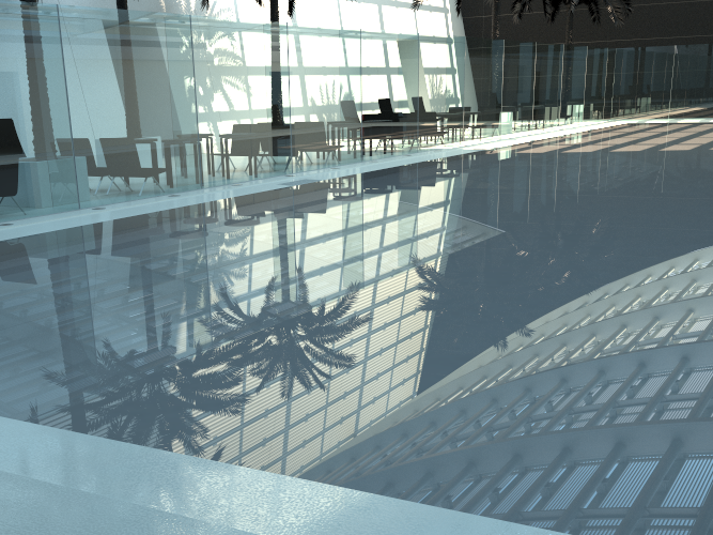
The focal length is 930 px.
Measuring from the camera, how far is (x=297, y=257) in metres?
9.15

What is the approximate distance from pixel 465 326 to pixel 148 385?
2242 mm

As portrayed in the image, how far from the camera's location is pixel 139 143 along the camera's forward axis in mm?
14279

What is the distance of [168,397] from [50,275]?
4085 millimetres

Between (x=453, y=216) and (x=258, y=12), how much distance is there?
18.6 m

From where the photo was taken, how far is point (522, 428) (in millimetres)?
4329

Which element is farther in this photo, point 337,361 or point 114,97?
point 114,97

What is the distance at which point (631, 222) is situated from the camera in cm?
1098

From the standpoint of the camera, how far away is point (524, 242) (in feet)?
31.9

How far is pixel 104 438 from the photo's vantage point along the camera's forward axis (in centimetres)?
427

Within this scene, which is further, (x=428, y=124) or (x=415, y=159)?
(x=428, y=124)

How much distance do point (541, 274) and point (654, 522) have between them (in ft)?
15.7

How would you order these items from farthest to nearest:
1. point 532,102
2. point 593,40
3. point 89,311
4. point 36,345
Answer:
point 593,40 → point 532,102 → point 89,311 → point 36,345

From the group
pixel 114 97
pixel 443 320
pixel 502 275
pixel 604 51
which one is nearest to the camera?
pixel 443 320

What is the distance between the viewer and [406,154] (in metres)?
22.5

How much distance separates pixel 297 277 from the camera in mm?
8125

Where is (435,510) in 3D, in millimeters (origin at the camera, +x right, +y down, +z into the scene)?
(302, 912, 3443)

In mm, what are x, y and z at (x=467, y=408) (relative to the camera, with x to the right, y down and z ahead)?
(555, 698, 4630)

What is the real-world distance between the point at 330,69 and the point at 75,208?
7552 millimetres

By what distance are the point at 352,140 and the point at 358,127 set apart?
1.25ft

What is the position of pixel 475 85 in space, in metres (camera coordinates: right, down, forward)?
(3.10, -4.71, 25.92)

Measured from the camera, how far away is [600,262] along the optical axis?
8.50 meters

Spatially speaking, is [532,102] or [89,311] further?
[532,102]
